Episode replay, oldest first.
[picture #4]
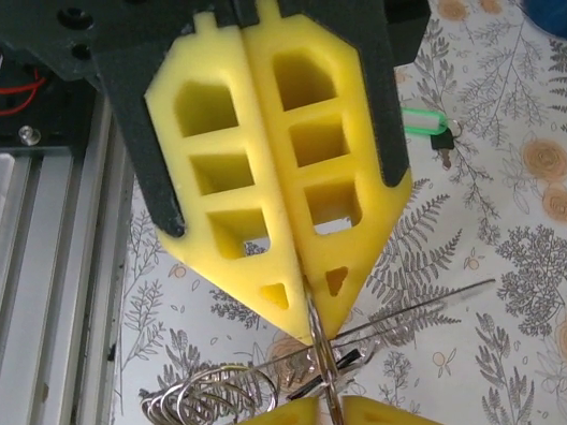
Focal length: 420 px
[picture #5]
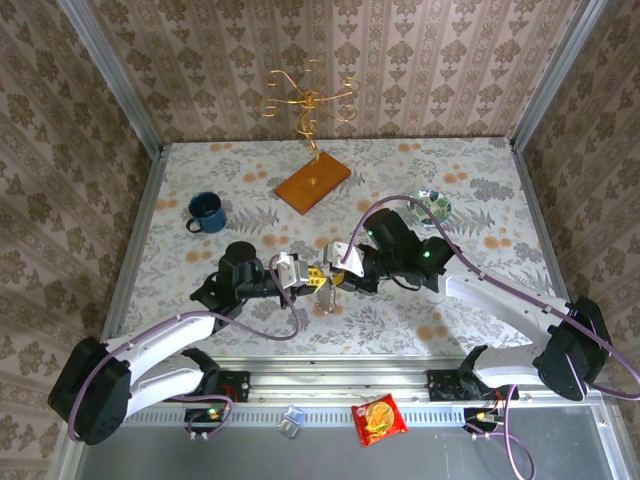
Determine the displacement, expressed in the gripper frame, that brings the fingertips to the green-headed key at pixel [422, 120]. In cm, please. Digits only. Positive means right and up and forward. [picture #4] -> (7.8, 2.9, 28.0)
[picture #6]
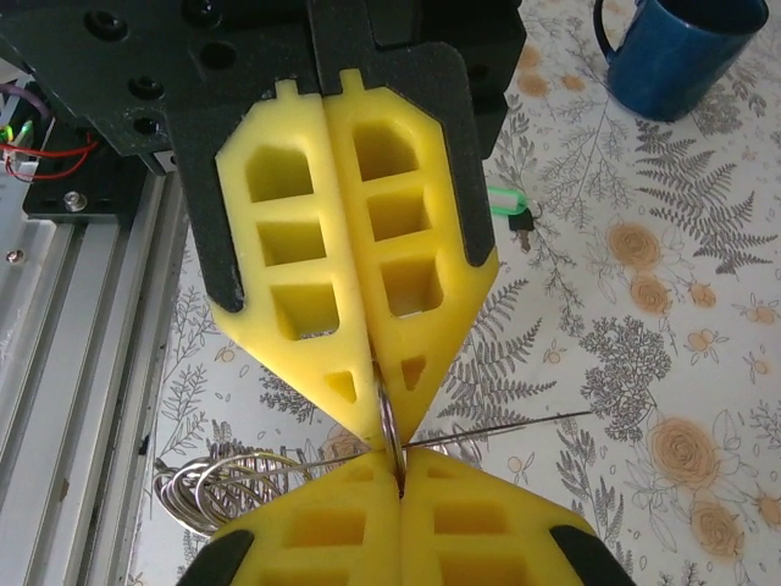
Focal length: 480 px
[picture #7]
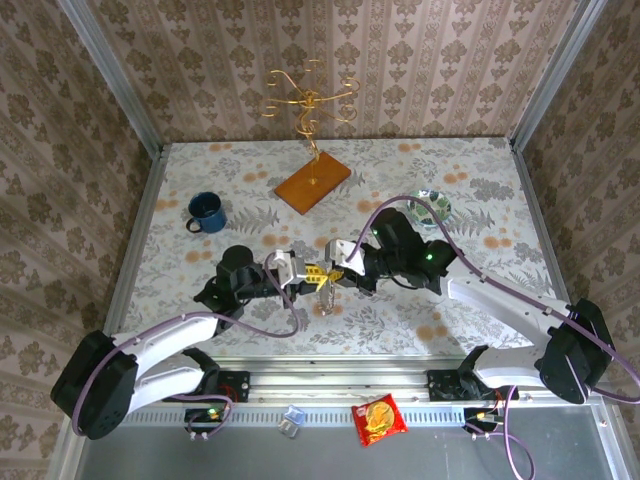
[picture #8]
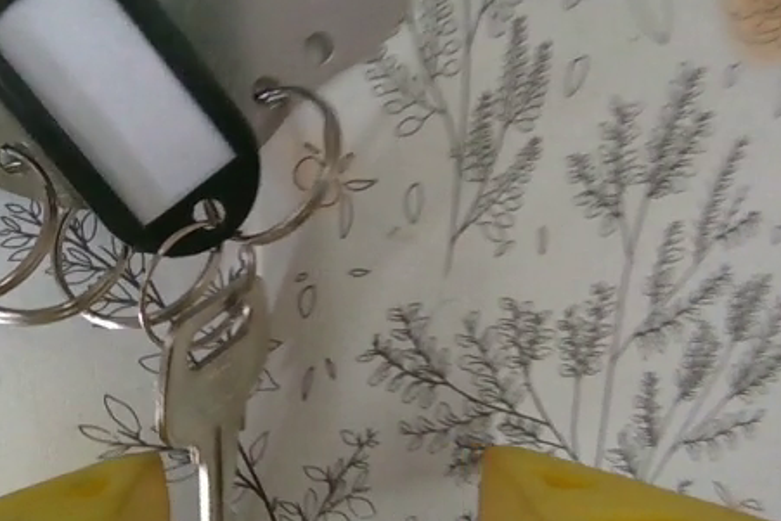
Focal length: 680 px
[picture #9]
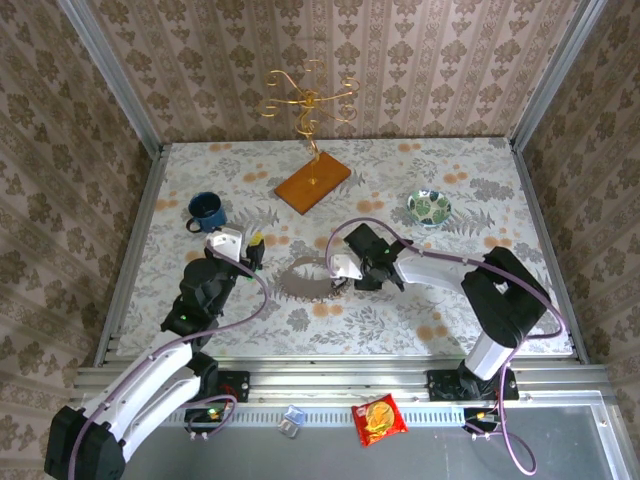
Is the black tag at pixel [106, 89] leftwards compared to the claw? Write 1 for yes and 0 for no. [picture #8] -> 1
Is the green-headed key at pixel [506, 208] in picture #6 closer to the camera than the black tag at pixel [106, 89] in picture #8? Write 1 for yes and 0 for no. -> 0
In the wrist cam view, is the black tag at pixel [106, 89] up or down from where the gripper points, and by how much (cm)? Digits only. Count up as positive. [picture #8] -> 5.2
